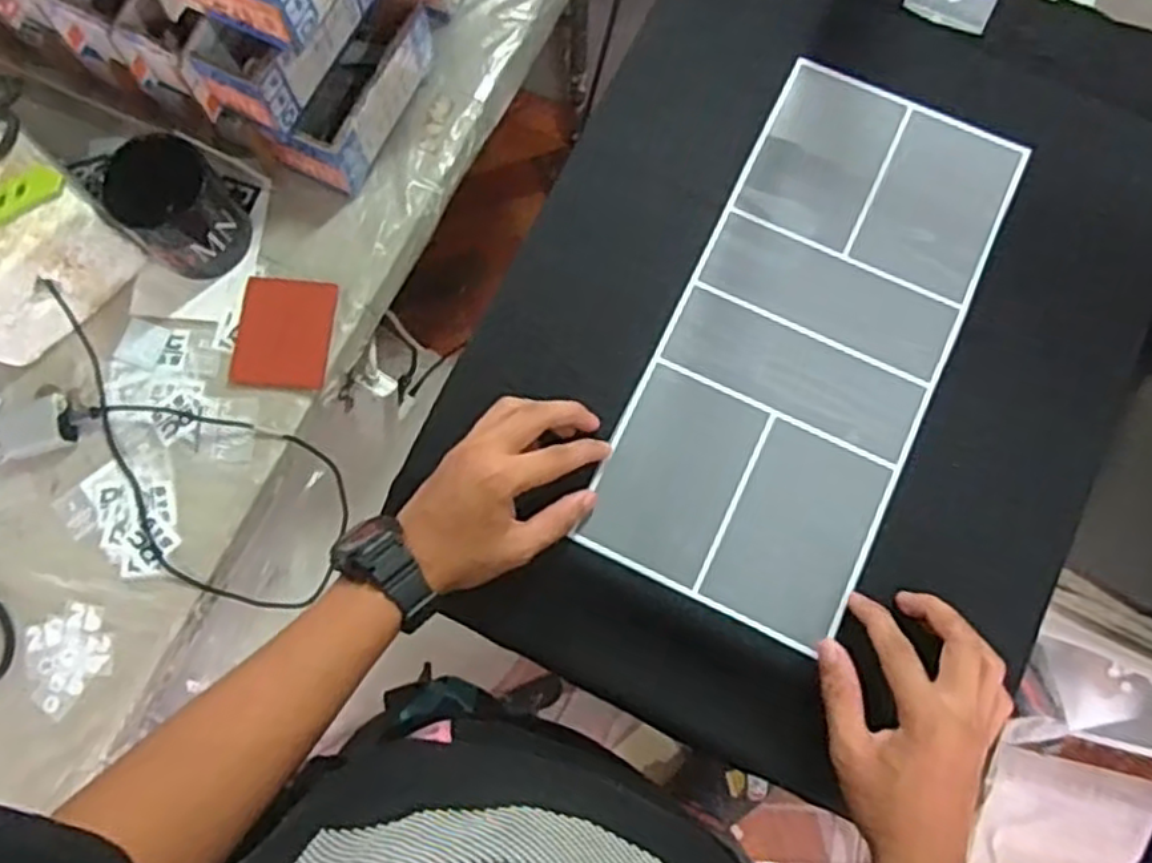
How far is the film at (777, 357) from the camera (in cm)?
56.6
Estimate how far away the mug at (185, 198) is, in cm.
68.7
